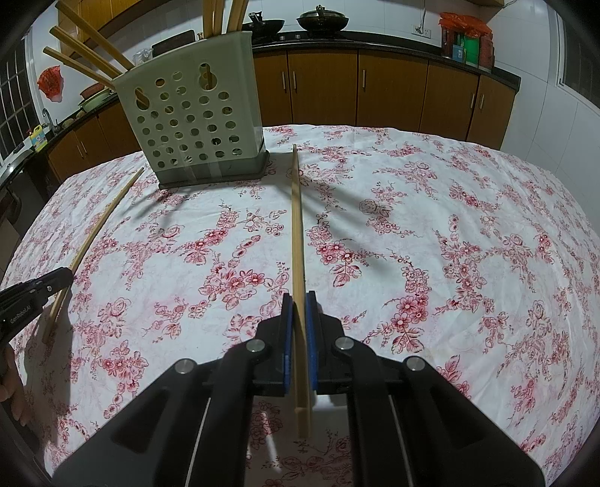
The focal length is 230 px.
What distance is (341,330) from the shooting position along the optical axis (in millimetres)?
89

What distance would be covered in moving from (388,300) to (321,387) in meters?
0.083

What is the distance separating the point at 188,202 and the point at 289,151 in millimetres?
129

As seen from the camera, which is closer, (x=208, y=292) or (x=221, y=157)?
(x=208, y=292)

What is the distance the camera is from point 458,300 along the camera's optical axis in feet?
0.401

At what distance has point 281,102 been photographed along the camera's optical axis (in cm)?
115.5

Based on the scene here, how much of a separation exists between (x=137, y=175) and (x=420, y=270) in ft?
1.171

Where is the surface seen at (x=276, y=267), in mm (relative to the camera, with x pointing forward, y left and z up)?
(152, 14, -15)

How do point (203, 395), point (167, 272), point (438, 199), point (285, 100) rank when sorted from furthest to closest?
point (285, 100), point (438, 199), point (167, 272), point (203, 395)

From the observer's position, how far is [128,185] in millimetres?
249

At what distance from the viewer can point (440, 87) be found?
36.85 inches

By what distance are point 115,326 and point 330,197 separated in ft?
0.676

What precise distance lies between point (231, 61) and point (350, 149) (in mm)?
169

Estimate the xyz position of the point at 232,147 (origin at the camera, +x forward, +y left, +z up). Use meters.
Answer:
(0.196, 0.061, 0.091)

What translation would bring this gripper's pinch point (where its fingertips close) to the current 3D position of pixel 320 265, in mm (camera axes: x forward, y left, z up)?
(21, -13, 22)

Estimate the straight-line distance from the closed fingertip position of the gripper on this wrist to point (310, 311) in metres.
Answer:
0.029

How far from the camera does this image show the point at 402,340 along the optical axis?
11.2 cm

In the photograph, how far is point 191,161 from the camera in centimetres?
20.6

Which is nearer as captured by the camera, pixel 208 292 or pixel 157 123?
pixel 208 292

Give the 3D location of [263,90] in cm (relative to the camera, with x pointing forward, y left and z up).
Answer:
(109.6, 20.0, 88.1)

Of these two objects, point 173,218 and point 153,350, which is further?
point 173,218

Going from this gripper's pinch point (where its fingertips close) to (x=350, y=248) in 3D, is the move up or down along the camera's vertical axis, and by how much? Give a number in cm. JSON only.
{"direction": "up", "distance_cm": 3.4}

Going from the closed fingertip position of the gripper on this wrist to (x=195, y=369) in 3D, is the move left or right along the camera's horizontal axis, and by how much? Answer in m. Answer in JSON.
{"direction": "left", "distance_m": 0.034}

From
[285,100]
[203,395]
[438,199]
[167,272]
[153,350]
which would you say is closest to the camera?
[203,395]

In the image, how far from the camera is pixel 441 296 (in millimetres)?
126

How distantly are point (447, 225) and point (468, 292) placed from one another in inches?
2.61

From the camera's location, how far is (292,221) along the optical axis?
17.5 cm
